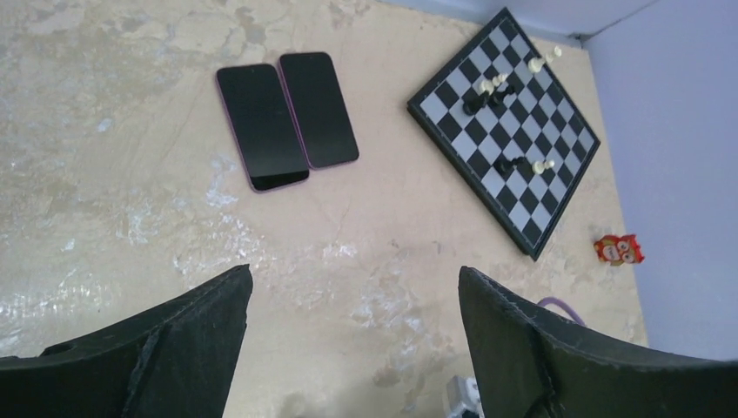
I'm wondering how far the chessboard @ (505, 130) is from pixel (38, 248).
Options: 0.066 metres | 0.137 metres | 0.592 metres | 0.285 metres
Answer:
0.592 metres
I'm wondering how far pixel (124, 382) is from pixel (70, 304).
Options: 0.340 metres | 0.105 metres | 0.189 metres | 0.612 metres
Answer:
0.340 metres
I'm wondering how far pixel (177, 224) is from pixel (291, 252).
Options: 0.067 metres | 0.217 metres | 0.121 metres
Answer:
0.121 metres
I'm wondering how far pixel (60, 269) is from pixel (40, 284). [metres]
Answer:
0.017 metres
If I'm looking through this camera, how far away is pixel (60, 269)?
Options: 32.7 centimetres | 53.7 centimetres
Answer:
32.7 centimetres
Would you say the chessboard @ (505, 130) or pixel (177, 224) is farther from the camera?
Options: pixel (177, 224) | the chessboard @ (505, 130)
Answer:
the chessboard @ (505, 130)
